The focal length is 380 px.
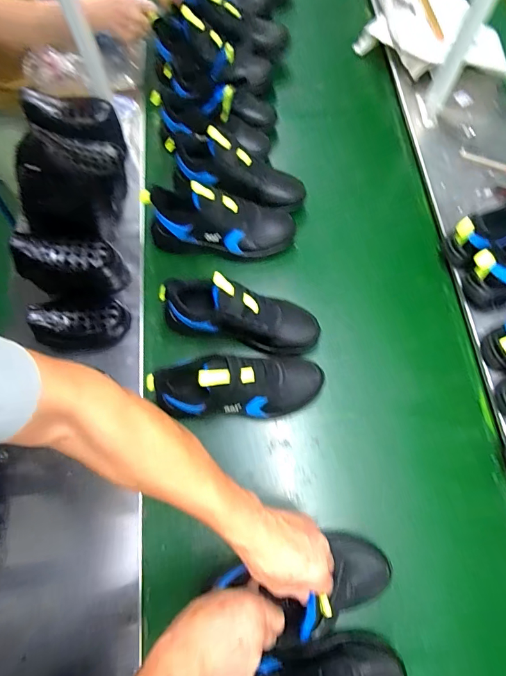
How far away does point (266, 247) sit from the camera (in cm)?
70.8

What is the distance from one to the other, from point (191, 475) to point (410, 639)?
44.2 cm

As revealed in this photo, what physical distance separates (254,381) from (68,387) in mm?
312

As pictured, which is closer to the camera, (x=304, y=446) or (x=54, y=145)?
(x=54, y=145)

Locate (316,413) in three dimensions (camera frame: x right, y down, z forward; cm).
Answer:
(10.8, 12.7, 63.9)

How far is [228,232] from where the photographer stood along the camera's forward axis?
2.253 feet

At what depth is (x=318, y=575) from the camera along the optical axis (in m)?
0.390

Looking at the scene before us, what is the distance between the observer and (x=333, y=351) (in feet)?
2.173

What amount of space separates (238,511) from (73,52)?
1053mm

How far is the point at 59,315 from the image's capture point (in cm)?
58.8

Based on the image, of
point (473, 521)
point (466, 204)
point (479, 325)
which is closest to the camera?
point (473, 521)

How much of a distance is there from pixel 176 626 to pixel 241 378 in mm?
300

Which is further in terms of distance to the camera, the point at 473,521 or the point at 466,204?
the point at 466,204

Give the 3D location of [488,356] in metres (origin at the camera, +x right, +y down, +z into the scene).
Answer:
(0.400, 0.031, 0.643)

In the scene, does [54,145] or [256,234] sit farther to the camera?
[256,234]

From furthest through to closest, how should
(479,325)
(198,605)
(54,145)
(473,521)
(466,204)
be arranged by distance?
(466,204), (479,325), (473,521), (54,145), (198,605)

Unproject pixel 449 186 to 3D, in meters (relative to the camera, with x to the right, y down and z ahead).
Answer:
(0.395, -0.305, 0.761)

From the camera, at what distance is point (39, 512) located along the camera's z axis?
23.67 inches

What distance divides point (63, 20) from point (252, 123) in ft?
1.483

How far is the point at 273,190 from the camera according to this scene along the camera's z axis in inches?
28.18

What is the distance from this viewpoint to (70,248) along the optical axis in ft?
1.895

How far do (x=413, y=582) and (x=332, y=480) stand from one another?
6.95 inches

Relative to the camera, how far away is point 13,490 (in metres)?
0.603
